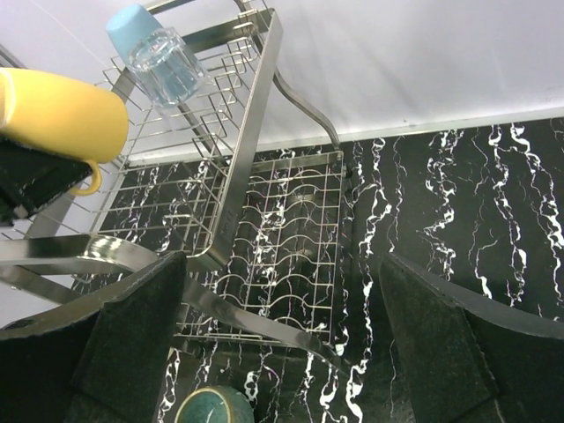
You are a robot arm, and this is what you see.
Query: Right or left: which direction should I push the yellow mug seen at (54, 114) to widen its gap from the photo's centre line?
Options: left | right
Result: left
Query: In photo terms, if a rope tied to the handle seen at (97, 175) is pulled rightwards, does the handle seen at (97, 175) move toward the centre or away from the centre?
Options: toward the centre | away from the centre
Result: toward the centre
